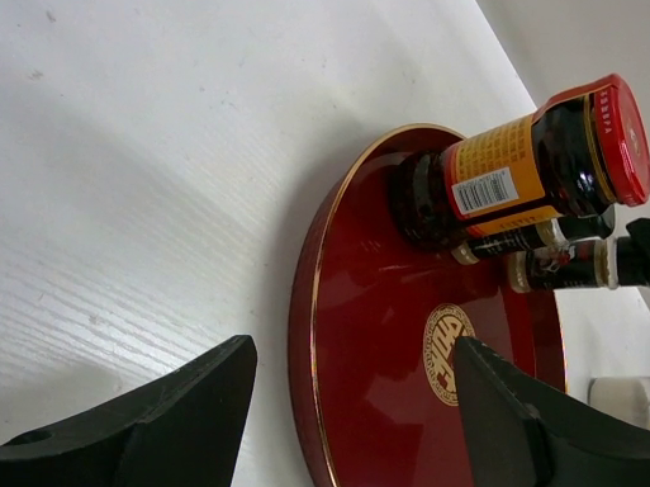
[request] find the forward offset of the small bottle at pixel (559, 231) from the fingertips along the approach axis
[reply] 0.142 metres.
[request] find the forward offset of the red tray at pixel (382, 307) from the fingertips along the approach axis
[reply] 0.094 metres.
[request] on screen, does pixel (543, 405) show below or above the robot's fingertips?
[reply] Below.
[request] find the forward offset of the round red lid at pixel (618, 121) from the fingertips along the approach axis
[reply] 0.120 metres.
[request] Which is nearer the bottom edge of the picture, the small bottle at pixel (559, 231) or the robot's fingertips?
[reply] The robot's fingertips.
